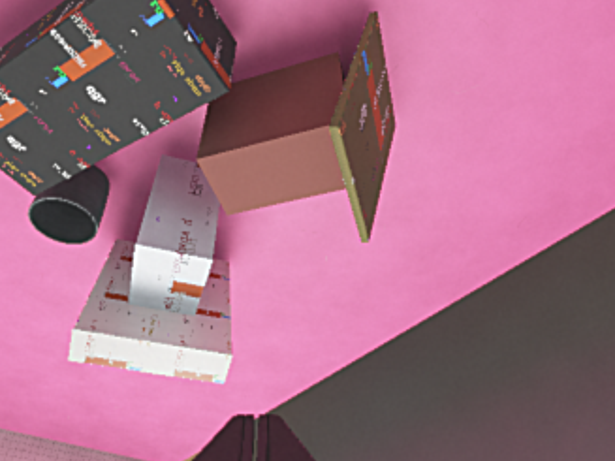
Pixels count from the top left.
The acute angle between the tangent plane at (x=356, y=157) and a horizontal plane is 72°.
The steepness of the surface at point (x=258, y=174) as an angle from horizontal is 0°.
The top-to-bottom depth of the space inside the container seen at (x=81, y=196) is 4.6 cm.
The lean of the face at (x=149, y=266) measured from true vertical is 90°.
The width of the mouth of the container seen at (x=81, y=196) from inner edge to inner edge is 4.8 cm.
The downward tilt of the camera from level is 43°.
